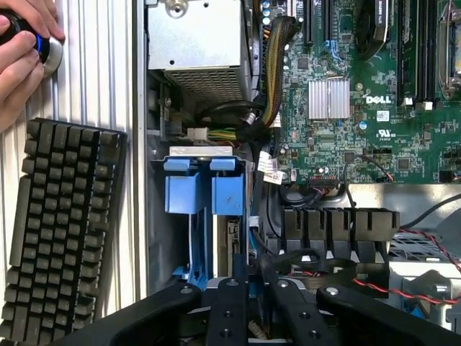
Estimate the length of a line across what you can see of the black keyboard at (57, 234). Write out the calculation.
Physical size ≈ 12.4 cm
Opposite edges: (14, 229), (110, 242)
Size in pixels = √((110 - 14)² + (242 - 229)²) = 97 px
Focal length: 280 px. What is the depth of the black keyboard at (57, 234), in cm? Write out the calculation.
Depth = focal length · physical size / size in pixels = 280 · 12.4 / 97 = 35.8 cm
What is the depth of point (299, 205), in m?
0.32
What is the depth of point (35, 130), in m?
0.35
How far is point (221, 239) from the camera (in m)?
0.21
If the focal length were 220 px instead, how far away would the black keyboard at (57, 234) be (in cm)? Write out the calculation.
Depth = focal length · physical size / size in pixels = 220 · 12.4 / 97 = 28.1 cm
